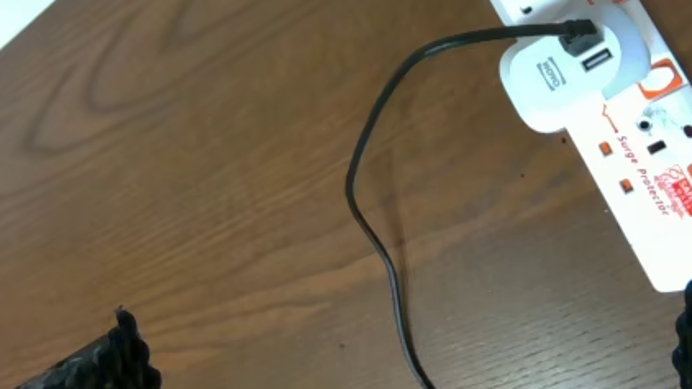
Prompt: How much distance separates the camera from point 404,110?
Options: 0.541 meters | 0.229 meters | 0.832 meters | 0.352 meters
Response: 0.352 meters

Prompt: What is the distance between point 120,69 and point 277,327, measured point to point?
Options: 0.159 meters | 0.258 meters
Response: 0.258 meters

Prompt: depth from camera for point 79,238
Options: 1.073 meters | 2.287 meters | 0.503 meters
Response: 0.503 meters

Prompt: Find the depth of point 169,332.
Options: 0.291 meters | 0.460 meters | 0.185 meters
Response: 0.460 meters

